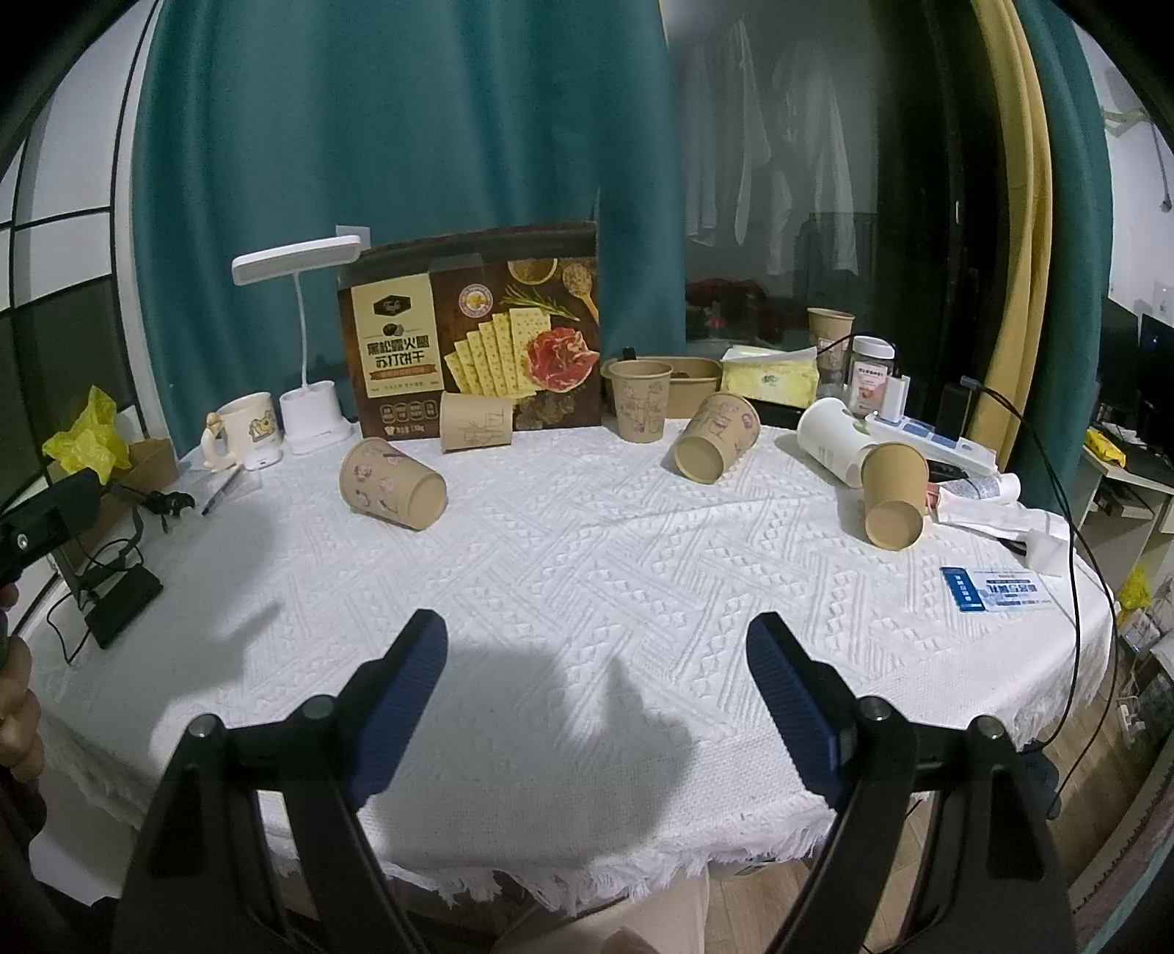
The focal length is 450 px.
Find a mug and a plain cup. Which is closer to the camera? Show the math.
Mug: pixel (246, 422), depth ≈ 49.7 cm
Plain cup: pixel (723, 428), depth ≈ 41.3 cm
Compare the depths: 41.3 < 49.7
Answer: plain cup
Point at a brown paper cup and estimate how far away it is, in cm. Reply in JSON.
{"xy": [381, 481], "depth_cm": 35.6}
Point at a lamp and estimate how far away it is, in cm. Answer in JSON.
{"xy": [312, 415], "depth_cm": 55.6}
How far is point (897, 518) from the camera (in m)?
0.302
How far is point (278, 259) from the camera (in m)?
0.342
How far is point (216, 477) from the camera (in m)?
0.470
